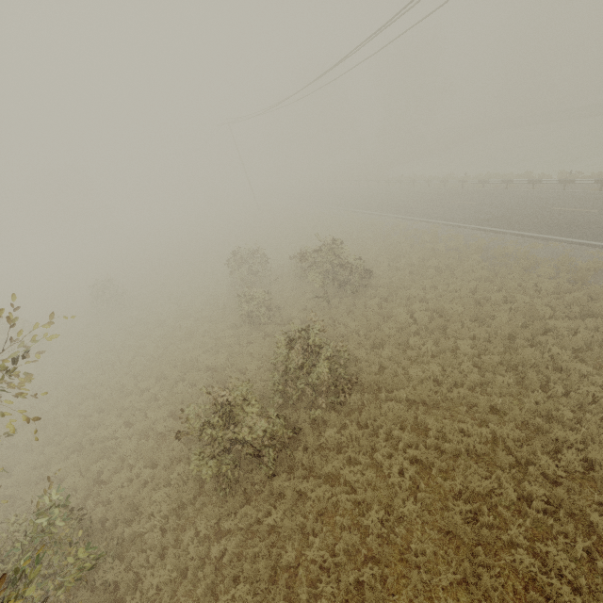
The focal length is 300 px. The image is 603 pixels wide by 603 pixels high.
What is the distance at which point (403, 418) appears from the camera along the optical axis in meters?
9.44

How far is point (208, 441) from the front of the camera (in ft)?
28.8

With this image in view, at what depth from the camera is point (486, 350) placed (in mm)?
11164

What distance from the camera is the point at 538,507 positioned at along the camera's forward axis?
666cm

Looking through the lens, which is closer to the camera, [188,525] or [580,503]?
[580,503]

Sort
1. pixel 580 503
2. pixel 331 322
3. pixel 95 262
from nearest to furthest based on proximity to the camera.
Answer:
pixel 580 503
pixel 331 322
pixel 95 262

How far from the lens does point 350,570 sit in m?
6.76

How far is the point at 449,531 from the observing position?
6.92m

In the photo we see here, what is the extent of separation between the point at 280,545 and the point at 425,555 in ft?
11.2

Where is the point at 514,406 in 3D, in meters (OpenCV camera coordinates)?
(6.35, 3.13, 8.97)

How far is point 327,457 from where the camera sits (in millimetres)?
9180

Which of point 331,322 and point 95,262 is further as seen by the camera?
point 95,262

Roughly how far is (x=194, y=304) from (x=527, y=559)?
65.5ft

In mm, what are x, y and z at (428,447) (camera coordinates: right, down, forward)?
(3612, 4149, 8594)

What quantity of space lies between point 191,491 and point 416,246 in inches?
709

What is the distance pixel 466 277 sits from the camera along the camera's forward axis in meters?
14.7

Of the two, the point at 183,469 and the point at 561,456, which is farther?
the point at 183,469

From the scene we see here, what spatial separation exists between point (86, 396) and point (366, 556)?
48.4ft

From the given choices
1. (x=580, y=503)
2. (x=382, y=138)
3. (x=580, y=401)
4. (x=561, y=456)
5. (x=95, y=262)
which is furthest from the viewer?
(x=382, y=138)

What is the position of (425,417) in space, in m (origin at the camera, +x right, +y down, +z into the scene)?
(3.84, 3.60, 9.34)
